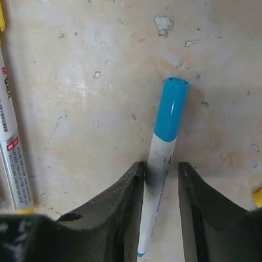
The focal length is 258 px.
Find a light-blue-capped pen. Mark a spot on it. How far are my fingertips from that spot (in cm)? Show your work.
Where the fingertips would meet: at (161, 162), depth ≈ 14.9 cm
Light-blue-capped pen: at (160, 153), depth ≈ 13.6 cm
Ahead = object depth − fingertip depth = 13.6 − 14.9 = -1.3 cm
Right of the fingertips ≈ -0.1 cm
Down from the fingertips ≈ -0.7 cm
Total distance = √(ahead² + right² + down²) = √((-1.3)² + (-0.1)² + (-0.7)²) = 1.5 cm
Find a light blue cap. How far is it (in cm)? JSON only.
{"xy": [173, 107], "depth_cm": 12.4}
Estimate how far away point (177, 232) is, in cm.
17.9
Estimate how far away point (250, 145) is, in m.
0.148
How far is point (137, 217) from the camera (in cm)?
10.9
